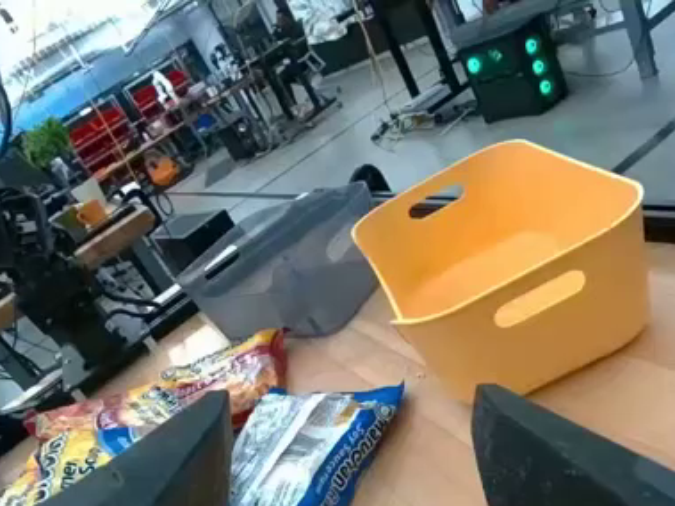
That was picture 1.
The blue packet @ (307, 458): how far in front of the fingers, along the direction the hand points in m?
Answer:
0.176m
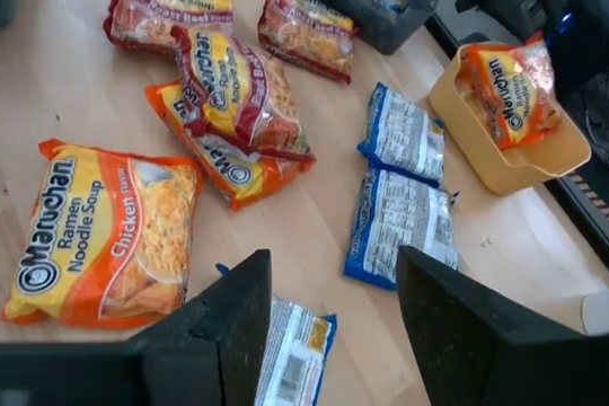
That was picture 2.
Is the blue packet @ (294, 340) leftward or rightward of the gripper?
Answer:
Left
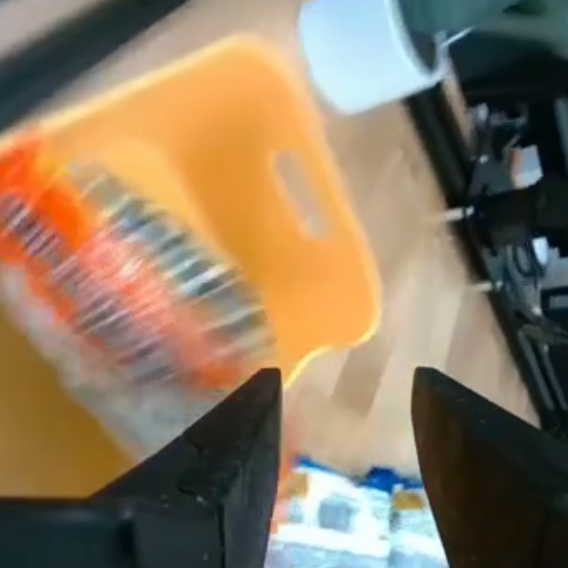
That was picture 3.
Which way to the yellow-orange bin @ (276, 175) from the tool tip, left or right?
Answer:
Left
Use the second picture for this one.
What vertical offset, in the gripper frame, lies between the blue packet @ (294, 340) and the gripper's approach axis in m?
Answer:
0.138m down
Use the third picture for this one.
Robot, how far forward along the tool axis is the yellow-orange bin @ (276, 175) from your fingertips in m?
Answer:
0.166m
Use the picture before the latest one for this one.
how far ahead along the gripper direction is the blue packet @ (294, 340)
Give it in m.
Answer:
0.125m
